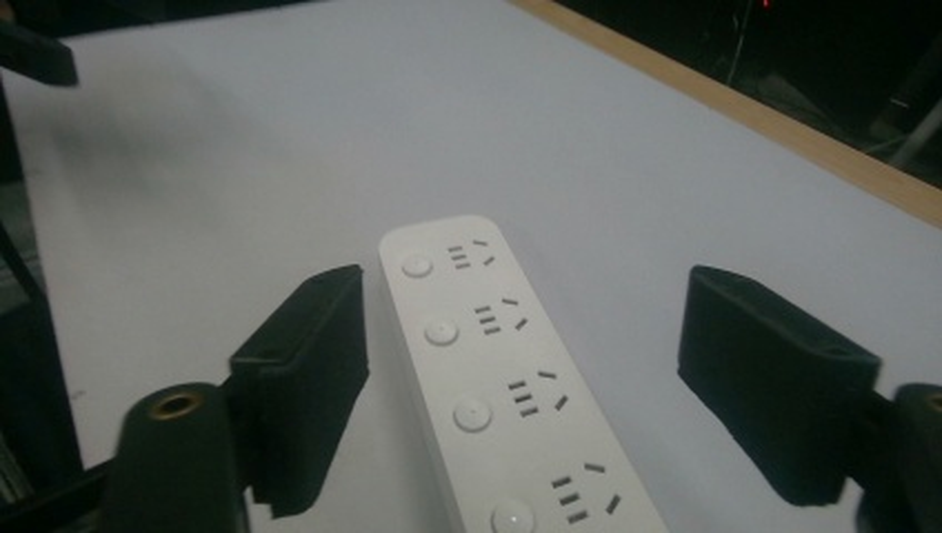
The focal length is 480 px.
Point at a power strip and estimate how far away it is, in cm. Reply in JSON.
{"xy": [534, 469], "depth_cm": 18.0}
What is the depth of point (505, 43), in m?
0.520
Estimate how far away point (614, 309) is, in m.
0.276
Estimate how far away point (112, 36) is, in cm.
46.2
